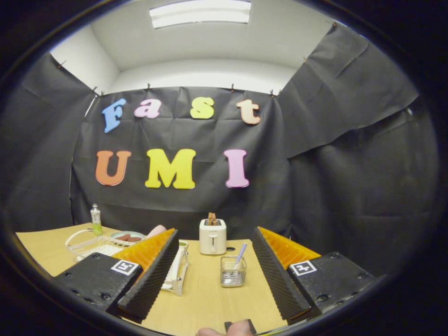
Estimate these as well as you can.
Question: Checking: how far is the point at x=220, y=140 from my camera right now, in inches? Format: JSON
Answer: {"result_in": 43.8}

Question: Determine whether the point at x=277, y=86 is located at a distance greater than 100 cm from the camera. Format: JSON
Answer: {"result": true}

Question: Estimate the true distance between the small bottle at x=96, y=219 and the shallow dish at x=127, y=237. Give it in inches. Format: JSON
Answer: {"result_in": 8.6}

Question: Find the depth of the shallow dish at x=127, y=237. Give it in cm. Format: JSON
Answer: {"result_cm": 61.7}

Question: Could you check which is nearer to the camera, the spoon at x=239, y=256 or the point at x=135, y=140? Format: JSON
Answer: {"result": "spoon at x=239, y=256"}

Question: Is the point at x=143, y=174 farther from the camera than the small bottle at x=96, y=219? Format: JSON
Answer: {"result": true}

